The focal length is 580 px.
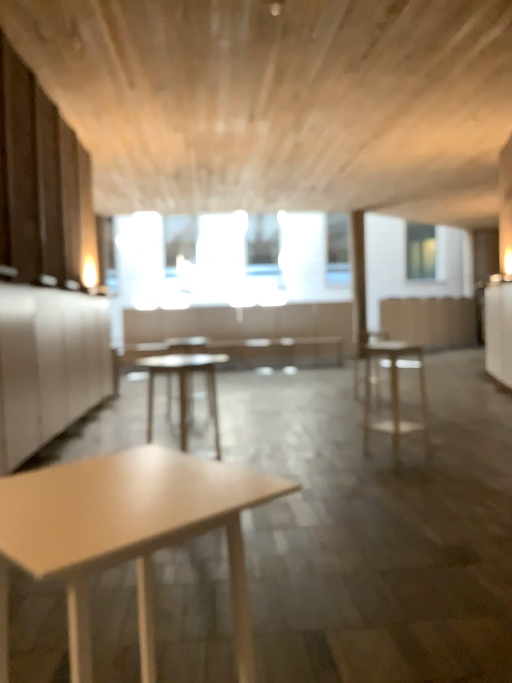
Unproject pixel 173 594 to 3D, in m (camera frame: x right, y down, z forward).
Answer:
(-0.45, 1.43, 3.15)

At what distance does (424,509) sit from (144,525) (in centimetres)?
375

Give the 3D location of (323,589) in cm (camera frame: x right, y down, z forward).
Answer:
(38, 142, 319)

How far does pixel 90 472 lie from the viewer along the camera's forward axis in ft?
4.53

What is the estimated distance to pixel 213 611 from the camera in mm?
2996

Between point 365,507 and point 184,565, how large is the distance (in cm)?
158

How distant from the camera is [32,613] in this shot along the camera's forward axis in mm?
3035

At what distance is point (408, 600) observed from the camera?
305cm

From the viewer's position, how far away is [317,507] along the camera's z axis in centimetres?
444

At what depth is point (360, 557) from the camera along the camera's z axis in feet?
11.7

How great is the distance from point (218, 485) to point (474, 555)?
291 cm

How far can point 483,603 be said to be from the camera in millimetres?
3004

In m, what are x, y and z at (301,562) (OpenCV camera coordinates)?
(0.28, 1.40, 3.53)

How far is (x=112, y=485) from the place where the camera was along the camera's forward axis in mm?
1283

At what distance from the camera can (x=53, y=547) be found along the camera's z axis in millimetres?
977
